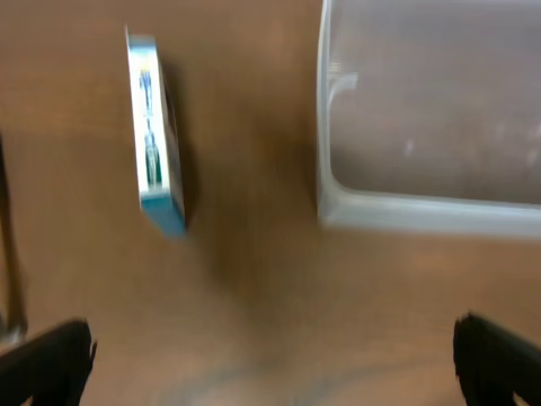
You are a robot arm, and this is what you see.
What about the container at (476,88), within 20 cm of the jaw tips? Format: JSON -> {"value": false}
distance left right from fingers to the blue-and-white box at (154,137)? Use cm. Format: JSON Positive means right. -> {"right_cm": -8.2}
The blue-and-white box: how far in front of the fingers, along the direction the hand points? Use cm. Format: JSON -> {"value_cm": 17.5}
